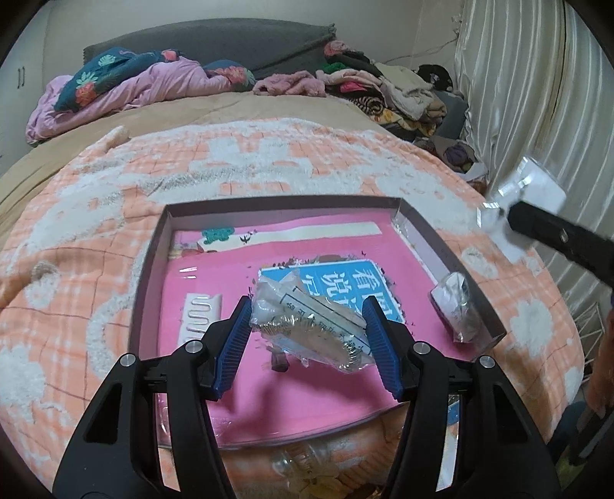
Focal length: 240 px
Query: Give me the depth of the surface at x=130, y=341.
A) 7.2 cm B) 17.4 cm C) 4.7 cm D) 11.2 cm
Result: D
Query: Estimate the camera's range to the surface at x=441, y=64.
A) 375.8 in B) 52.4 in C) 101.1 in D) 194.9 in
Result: B
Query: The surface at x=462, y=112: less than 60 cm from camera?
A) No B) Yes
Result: A
